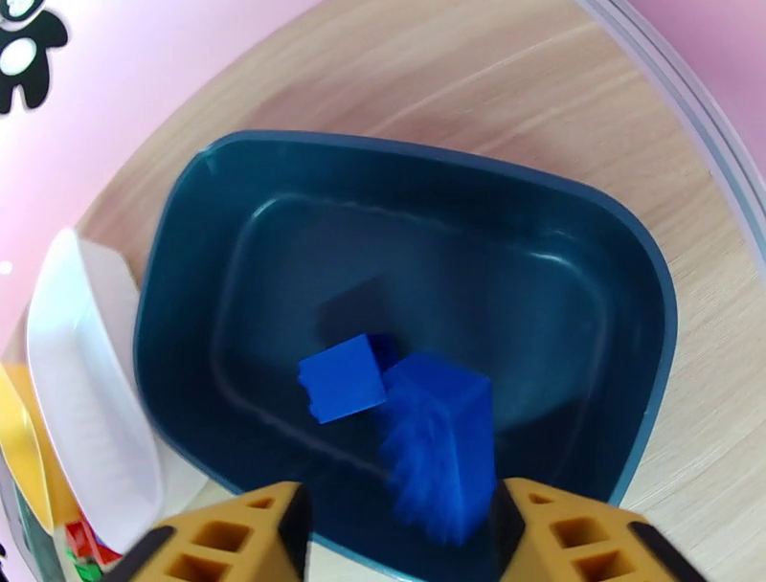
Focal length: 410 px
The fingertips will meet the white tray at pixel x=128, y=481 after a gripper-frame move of 237 millimeters to the left, 177 millimeters down and 105 millimeters forward.
